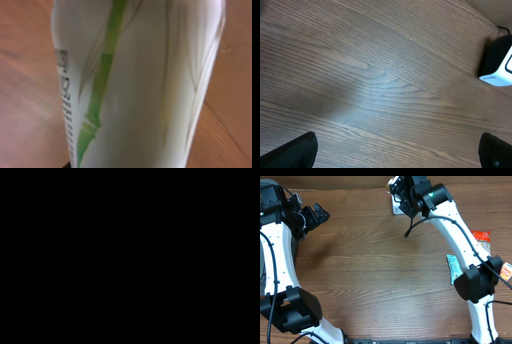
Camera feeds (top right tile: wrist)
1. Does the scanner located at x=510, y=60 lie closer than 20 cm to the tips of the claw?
No
